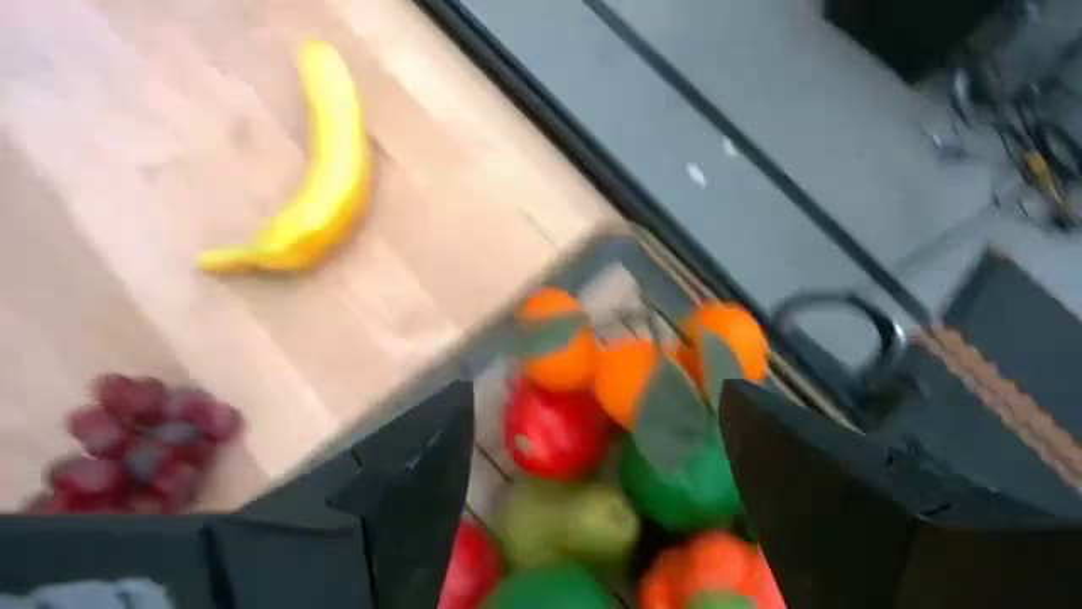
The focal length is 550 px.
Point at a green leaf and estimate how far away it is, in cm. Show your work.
Position in the image: (673, 415)
Edge pixels: (641, 403), (706, 435)
Size in the image = √((706 − 641)² + (435 − 403)²) = 72 px
Actual size ≈ 3.1 cm
Distance from the camera = focal length × actual size / size in the image = 550 × 3.1 / 72 = 23.7 cm
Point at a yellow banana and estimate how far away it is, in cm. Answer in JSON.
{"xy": [313, 222], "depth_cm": 33.6}
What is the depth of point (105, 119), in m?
0.362
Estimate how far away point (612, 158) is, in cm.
42.3
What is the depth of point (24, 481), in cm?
27.7
